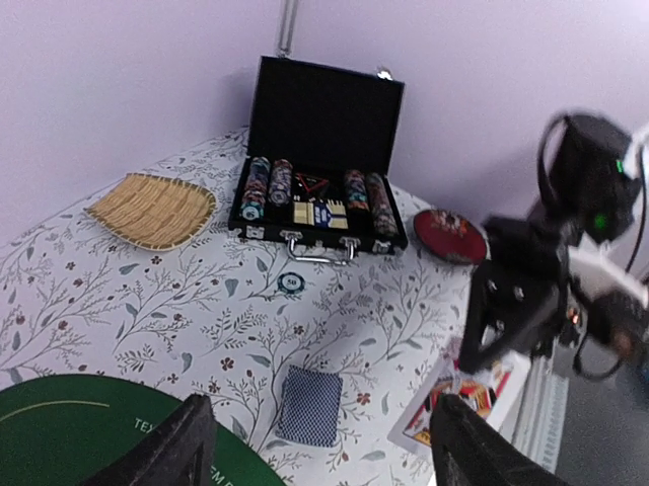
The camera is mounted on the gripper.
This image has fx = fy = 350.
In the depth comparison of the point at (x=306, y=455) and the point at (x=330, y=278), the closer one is the point at (x=306, y=455).
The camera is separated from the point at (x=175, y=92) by 0.611 meters.
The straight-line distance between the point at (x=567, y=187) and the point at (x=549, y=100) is 0.453 meters.
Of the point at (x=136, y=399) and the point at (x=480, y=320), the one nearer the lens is the point at (x=480, y=320).
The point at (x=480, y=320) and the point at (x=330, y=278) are 0.323 meters apart.
